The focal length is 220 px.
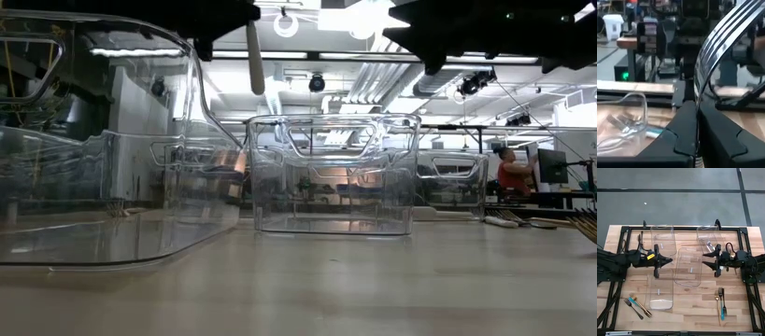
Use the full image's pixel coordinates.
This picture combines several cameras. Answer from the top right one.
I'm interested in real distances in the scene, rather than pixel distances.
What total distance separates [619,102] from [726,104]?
0.32 m

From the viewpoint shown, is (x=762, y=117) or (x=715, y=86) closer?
(x=762, y=117)

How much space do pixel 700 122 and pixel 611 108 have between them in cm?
59.4

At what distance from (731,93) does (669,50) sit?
453mm

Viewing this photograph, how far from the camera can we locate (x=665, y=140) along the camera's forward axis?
0.07 metres

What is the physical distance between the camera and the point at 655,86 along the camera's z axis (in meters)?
0.79

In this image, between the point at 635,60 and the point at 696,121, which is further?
the point at 635,60

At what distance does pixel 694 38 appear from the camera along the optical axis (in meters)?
0.35

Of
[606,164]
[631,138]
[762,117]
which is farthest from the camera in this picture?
[762,117]

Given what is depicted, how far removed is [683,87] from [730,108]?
0.556ft

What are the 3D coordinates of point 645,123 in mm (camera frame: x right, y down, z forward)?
(-92, 102, 570)

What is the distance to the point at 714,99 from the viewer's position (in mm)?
675

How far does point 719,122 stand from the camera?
0.08m

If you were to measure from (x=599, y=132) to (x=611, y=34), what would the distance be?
487.0 centimetres

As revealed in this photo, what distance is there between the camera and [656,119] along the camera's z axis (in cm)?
60.1

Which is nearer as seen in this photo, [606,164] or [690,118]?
[606,164]

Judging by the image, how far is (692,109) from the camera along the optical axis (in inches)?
3.69

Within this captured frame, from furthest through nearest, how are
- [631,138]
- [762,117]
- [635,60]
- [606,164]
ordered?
[635,60], [762,117], [631,138], [606,164]

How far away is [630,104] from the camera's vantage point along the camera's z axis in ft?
2.18

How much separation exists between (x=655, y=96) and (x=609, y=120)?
17.9 centimetres

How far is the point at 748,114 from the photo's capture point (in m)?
0.64

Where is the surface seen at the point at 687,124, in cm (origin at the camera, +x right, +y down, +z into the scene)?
(0.2, 1.4, 7.8)

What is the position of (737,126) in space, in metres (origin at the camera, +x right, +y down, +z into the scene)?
(0.020, 0.015, 0.078)
